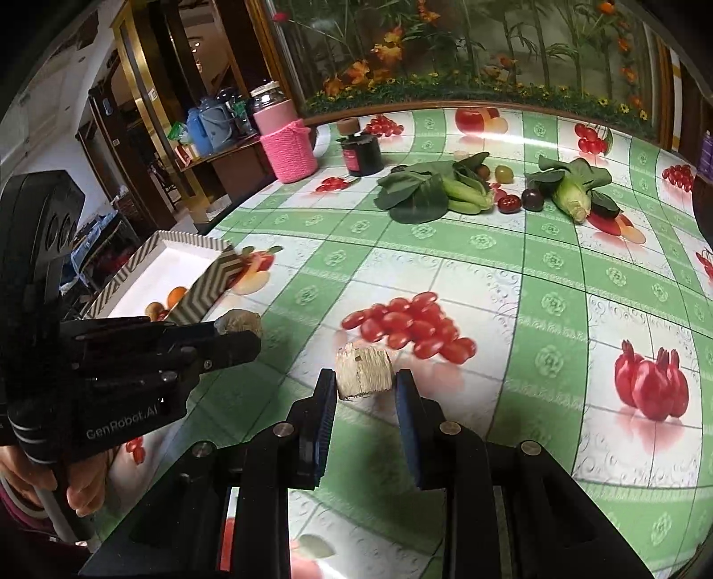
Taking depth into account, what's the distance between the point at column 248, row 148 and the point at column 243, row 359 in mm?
Roughly 1458 millimeters.
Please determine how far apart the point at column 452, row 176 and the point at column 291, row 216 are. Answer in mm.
Roughly 210 millimeters.
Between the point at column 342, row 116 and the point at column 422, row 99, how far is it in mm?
Roughly 375 millimeters.
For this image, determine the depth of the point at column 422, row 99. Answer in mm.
Roughly 906 millimeters.
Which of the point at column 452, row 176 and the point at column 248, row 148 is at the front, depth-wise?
The point at column 452, row 176.
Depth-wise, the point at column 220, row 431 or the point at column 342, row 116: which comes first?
The point at column 220, row 431.
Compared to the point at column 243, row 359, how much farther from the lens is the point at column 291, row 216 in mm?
Roughly 198 millimeters.
